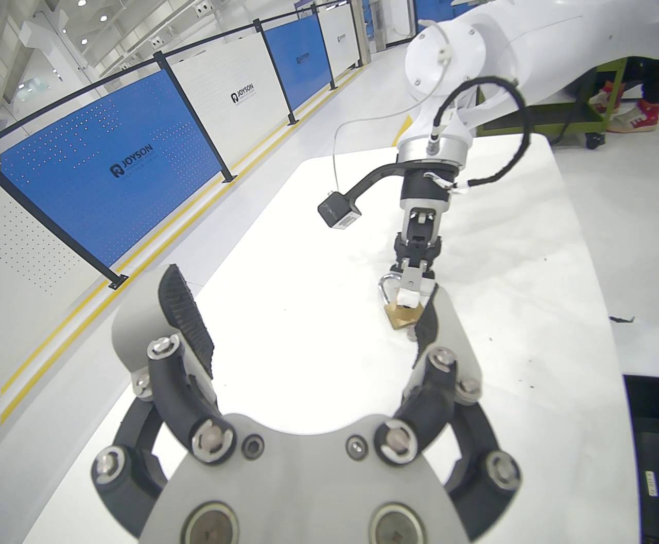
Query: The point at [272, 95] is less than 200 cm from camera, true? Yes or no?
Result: No.
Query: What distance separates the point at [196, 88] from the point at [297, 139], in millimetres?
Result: Approximately 1080 mm.
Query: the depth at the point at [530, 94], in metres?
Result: Approximately 0.217 m.
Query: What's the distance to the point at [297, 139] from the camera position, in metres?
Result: Approximately 2.726 m.
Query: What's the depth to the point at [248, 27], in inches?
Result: Approximately 95.9 in.
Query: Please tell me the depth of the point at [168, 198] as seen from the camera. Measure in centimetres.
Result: Approximately 206.1 cm.
